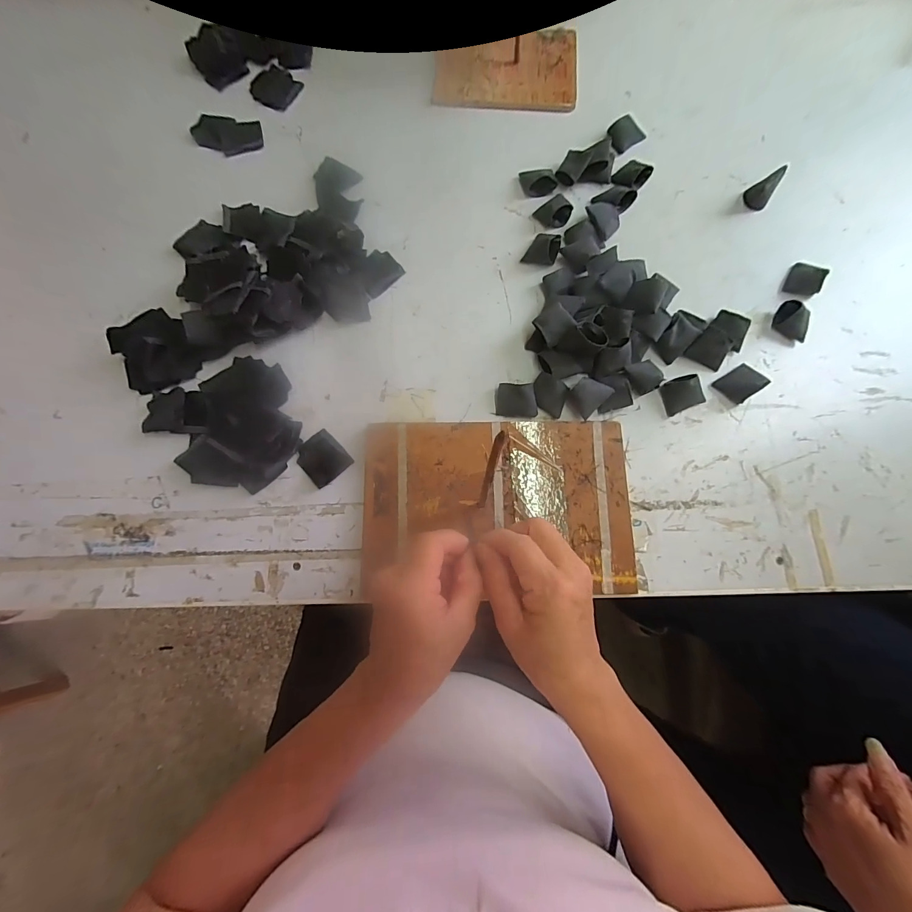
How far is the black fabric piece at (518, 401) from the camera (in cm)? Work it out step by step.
Endpoints: (494, 400), (536, 400)
True size ≈ 4.5 cm
Size in the image = 536 - 494 = 42 px
Focal length ≈ 380 px
Depth = focal length × true size / size in the image = 380 × 4.5 / 42 = 40.7 cm
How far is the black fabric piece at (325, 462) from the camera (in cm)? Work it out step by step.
Endpoints: (307, 439), (338, 476)
True size ≈ 5.2 cm
Size in the image = √((338 - 307)² + (476 - 439)²) = 48 px
Depth = focal length × true size / size in the image = 380 × 5.2 / 48 = 41.2 cm
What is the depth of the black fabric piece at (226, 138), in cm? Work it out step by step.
Endpoints: (189, 131), (263, 142)
True size ≈ 10.0 cm
Size in the image = √((263 - 189)² + (142 - 131)²) = 75 px
Depth = focal length × true size / size in the image = 380 × 10.0 / 75 = 50.7 cm
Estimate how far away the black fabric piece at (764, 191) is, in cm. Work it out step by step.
Endpoints: (741, 199), (787, 168)
True size ≈ 6.8 cm
Size in the image = √((787 - 741)² + (199 - 168)²) = 55 px
Depth = focal length × true size / size in the image = 380 × 6.8 / 55 = 47.0 cm
